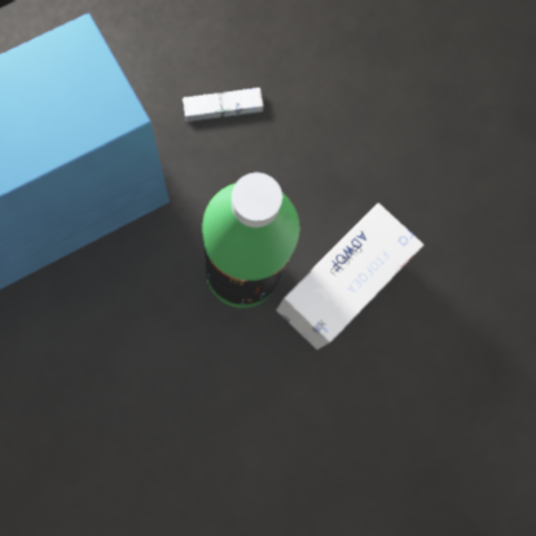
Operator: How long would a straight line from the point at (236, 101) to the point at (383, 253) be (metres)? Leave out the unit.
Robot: 0.21
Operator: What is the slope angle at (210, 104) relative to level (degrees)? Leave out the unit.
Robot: 0
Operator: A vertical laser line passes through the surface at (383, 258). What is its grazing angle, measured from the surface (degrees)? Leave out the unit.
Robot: 90
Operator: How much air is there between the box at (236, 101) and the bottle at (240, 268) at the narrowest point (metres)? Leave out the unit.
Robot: 0.12
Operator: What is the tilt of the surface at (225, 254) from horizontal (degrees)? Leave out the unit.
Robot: 61
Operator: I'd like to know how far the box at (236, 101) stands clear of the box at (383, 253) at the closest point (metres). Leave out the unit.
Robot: 0.15
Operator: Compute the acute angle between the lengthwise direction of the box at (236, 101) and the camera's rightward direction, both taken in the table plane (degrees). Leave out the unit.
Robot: 10
